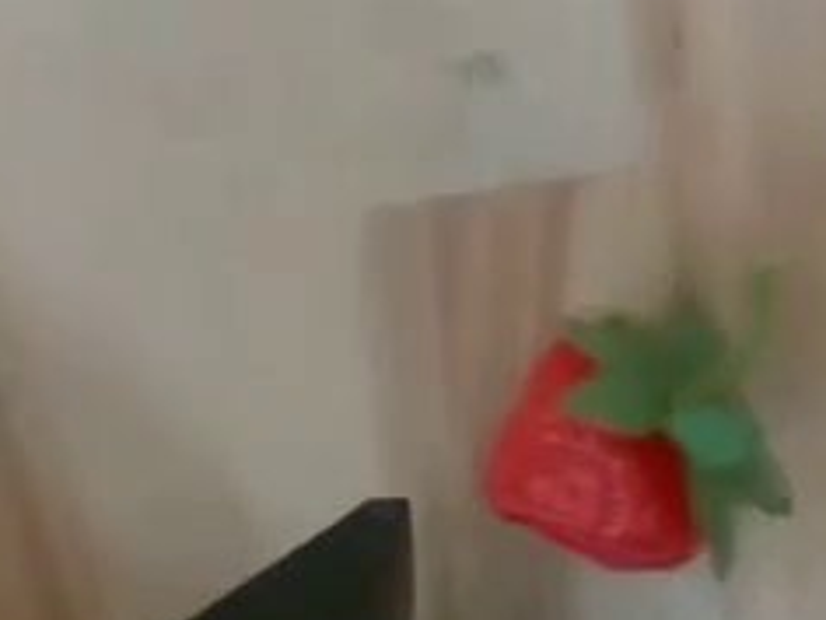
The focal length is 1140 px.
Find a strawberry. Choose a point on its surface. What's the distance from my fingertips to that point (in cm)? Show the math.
Where the fingertips would meet: pixel (643, 552), depth ≈ 11.0 cm
Strawberry: pixel (635, 460), depth ≈ 13.9 cm
Forward = object depth - fingertip depth = 13.9 - 11.0 = 2.9 cm
Right of the fingertips ≈ 0.2 cm
Down from the fingertips ≈ -0.6 cm
Distance = √(forward² + right² + down²) = √(2.9² + 0.2² + (-0.6)²) = 3.0 cm
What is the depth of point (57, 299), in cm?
15.7
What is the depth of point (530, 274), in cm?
15.5
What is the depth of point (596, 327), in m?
0.153
